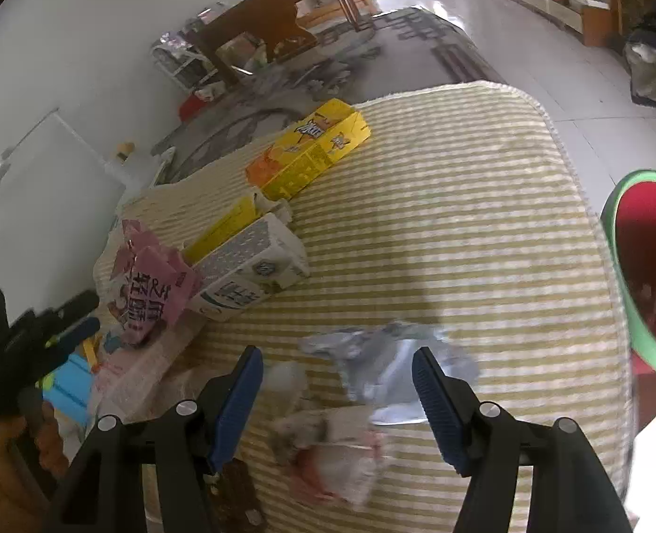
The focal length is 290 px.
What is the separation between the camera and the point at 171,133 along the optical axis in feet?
2.404

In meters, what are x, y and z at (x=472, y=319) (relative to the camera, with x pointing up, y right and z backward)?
(-0.034, 0.094, -0.170)

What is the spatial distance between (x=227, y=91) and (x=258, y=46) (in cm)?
89.3

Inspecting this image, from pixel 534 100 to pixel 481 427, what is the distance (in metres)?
0.306

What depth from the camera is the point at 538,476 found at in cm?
4.7

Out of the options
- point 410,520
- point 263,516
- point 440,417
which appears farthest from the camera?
point 263,516

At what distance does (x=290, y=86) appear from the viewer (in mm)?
447

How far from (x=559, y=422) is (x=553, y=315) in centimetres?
11.3

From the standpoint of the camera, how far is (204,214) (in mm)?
383

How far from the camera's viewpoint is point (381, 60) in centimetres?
35.5

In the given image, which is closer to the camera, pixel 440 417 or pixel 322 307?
pixel 440 417

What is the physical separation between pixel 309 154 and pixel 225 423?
25.1 cm

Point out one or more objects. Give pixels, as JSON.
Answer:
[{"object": "crumpled paper", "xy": [330, 457]}, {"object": "floor", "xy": [546, 43]}]

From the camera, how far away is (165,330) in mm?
225

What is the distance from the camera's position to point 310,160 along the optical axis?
0.899 ft

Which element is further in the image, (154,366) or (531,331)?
(154,366)

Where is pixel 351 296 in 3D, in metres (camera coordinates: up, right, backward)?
(-0.023, 0.018, -0.221)

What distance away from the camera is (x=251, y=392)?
9.6 cm
